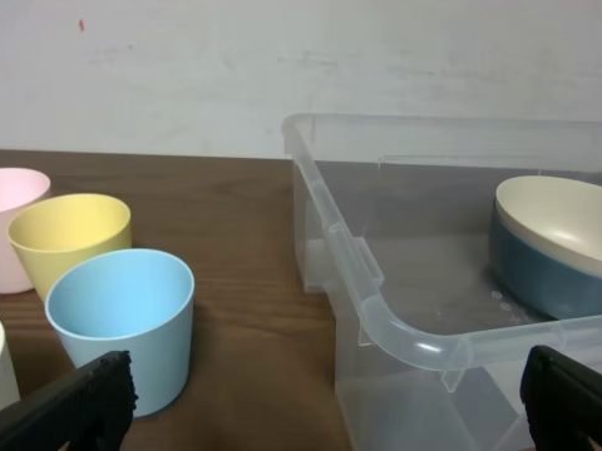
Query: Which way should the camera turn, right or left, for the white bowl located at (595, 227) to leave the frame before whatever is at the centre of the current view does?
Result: left
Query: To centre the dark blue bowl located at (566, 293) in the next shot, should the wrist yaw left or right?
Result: right
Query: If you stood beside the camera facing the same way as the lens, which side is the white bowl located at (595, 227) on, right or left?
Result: right
